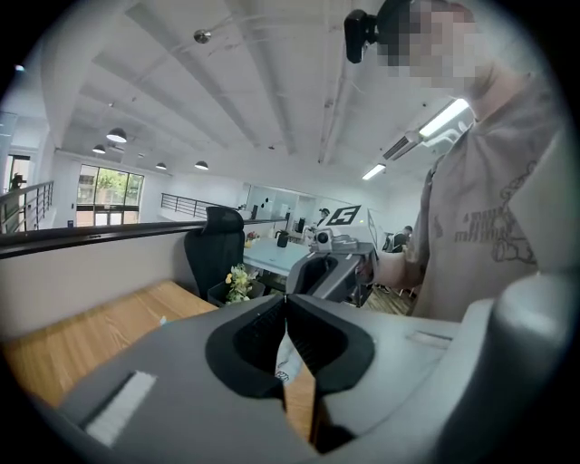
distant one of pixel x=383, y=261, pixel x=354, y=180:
Pixel x=354, y=180.
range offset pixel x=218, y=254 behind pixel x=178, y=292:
0.314 m.
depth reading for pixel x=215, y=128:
3.906 m.
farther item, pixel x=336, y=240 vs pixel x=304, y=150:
Pixel x=304, y=150.
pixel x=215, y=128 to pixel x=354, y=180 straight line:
5.570 m.
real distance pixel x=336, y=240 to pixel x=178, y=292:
0.723 m.
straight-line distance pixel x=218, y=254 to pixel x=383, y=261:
0.872 m.
